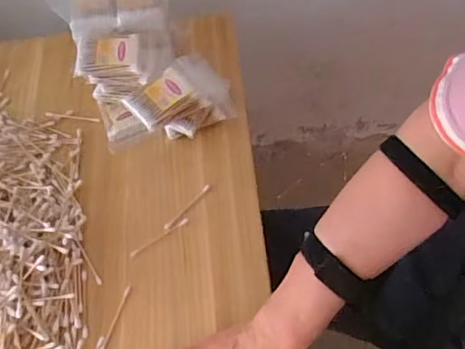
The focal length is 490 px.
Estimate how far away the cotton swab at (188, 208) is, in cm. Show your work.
Opposite edges: (164, 229), (210, 184)
Real size ≈ 6.9 cm
Apparent size = √((210 − 164)² + (229 − 184)²) = 64 px
Distance = focal length × real size ÷ apparent size = 490 × 6.9 ÷ 64 = 52.8 cm
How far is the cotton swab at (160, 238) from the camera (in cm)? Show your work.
Opposite edges: (129, 257), (188, 219)
Real size ≈ 7.3 cm
Apparent size = √((188 − 129)² + (257 − 219)²) = 70 px
Distance = focal length × real size ÷ apparent size = 490 × 7.3 ÷ 70 = 51.1 cm
